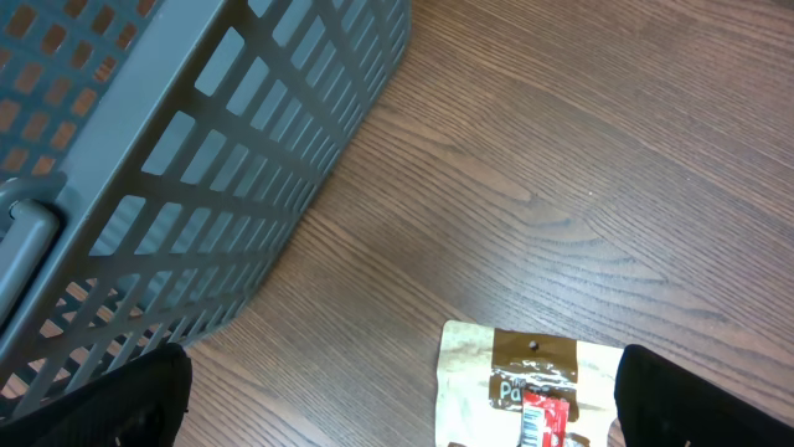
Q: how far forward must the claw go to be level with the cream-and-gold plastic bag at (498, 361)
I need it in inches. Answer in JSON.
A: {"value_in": 7.2}
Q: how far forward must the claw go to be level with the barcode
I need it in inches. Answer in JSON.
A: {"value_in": 5.6}
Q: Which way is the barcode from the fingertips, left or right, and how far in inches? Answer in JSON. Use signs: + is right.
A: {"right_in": 4.2}
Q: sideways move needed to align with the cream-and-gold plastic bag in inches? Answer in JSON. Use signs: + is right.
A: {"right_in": 3.3}
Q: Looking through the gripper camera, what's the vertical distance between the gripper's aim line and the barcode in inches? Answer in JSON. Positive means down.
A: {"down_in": 7.9}
